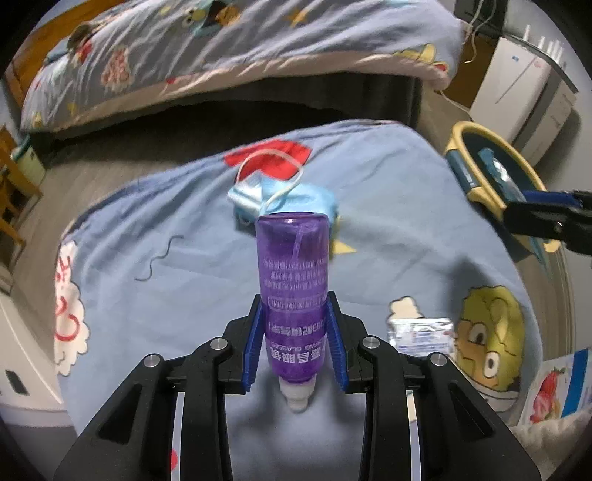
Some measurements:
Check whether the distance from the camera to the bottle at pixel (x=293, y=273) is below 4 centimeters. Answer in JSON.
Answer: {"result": false}
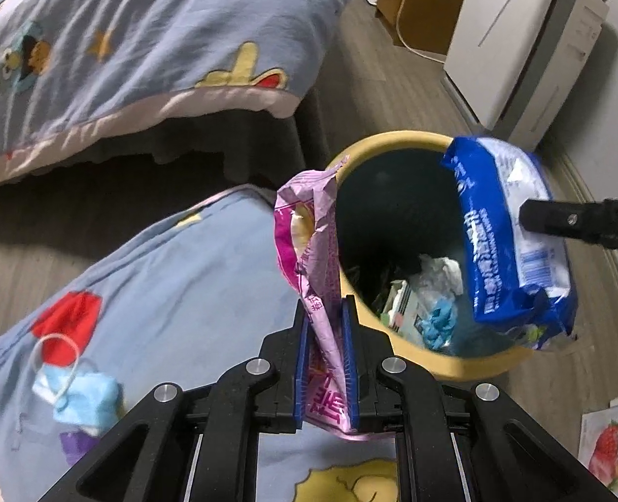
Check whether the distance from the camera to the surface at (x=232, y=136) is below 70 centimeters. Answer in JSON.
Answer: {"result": true}
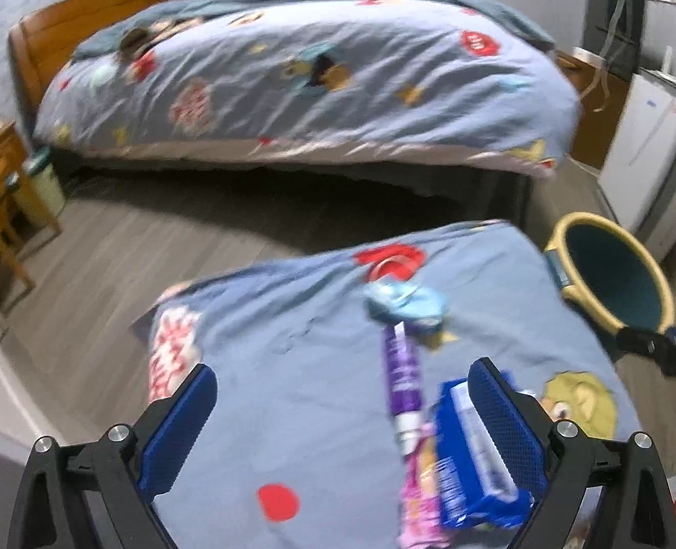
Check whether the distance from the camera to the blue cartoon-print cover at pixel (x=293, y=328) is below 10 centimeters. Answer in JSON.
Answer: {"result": false}
